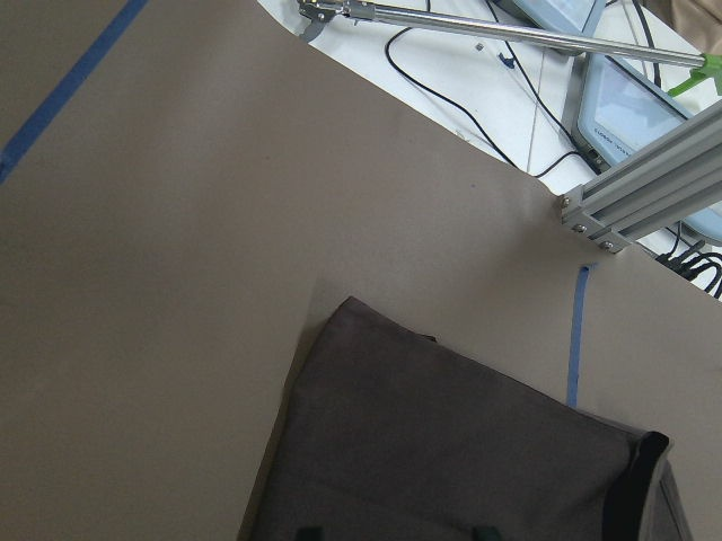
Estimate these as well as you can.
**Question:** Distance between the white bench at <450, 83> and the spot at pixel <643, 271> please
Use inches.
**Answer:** 12.2 inches.

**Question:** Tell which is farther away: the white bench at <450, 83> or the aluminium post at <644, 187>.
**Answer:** The white bench.

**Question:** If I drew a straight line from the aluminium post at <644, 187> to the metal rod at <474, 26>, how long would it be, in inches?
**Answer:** 12.7 inches.

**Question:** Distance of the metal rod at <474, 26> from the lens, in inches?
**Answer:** 24.3 inches.

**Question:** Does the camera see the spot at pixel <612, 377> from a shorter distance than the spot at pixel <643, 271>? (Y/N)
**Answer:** Y.

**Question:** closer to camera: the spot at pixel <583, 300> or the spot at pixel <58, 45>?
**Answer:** The spot at pixel <58, 45>.

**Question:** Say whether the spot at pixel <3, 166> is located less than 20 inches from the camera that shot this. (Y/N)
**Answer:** Y.

